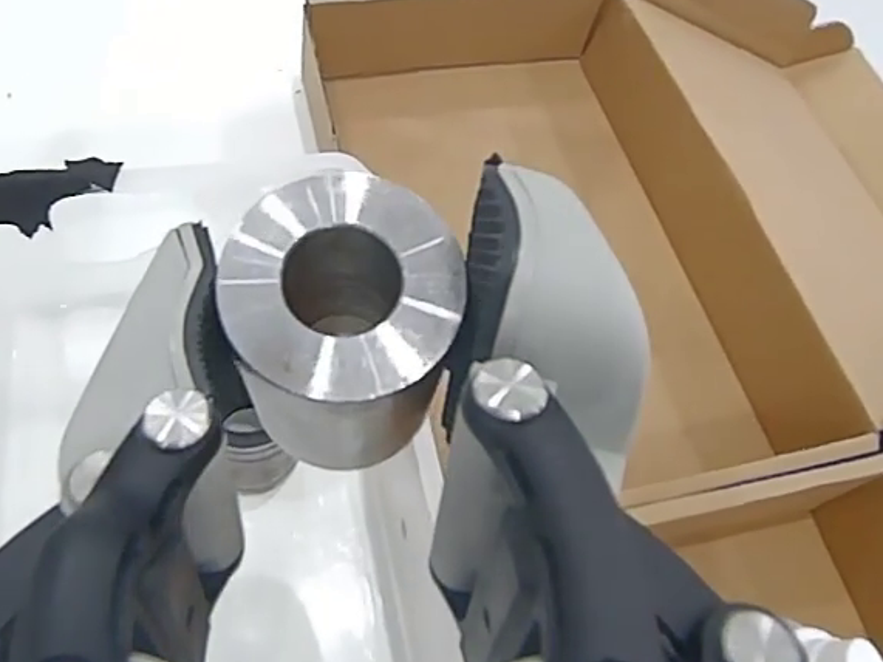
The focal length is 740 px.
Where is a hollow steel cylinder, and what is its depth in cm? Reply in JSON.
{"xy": [333, 371], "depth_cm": 10.5}
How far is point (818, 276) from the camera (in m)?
0.380
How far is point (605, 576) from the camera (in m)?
0.069
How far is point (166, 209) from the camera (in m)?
0.348
